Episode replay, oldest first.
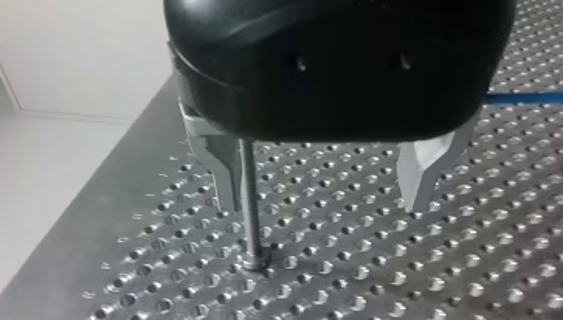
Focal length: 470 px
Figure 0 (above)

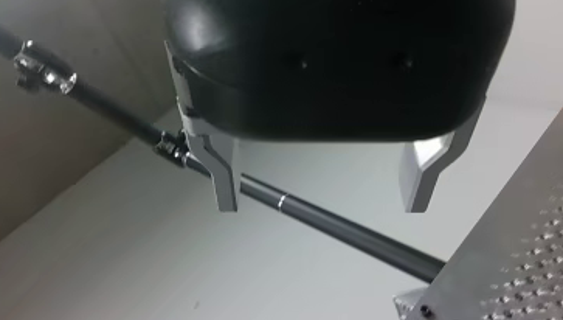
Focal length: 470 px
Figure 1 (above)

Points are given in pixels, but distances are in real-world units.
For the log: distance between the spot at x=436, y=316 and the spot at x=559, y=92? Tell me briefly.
Estimated: 1332 millimeters.
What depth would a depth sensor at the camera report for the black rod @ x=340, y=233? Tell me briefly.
The camera is 584 millimeters from the black rod @ x=340, y=233.
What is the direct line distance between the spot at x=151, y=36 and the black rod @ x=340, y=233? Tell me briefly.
Best guess: 2000 millimeters.
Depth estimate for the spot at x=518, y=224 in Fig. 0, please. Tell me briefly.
It's 287 millimeters away.
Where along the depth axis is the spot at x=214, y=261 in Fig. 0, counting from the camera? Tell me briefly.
Roughly 273 millimeters from the viewpoint.
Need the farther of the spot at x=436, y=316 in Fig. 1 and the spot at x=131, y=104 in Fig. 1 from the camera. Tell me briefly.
The spot at x=131, y=104 in Fig. 1 is further away.
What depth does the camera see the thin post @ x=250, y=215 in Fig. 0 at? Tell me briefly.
Its depth is about 246 millimeters.
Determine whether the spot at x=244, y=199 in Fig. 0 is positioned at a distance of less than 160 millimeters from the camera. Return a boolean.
false
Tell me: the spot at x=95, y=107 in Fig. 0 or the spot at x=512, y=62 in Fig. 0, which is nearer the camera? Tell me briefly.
The spot at x=512, y=62 in Fig. 0, I think.
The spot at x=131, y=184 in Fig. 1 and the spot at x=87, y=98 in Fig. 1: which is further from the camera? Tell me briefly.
The spot at x=131, y=184 in Fig. 1 is more distant.
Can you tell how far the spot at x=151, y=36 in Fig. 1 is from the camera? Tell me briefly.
Close to 2322 millimeters.
